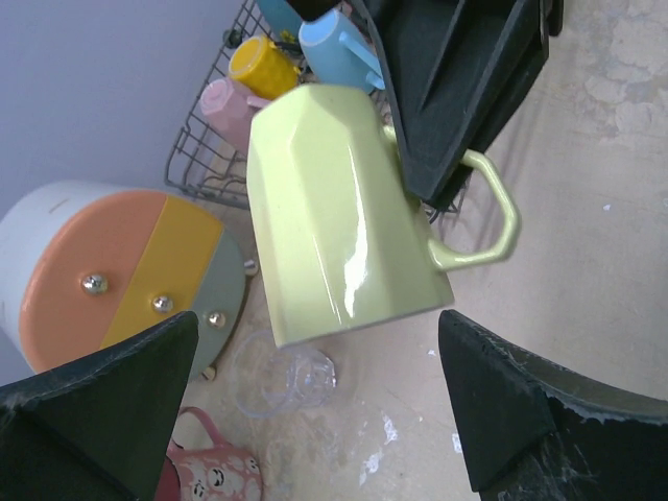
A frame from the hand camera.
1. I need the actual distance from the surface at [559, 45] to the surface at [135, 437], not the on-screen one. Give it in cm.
Approximately 53.4 cm.
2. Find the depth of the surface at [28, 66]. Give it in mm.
Maybe 489 mm.
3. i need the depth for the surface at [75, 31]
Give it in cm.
It's 52.3 cm away.
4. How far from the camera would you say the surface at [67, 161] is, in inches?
It's about 21.0 in away.
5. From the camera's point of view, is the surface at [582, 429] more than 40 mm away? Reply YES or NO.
YES.
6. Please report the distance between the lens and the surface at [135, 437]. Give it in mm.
The surface at [135, 437] sits about 102 mm away.
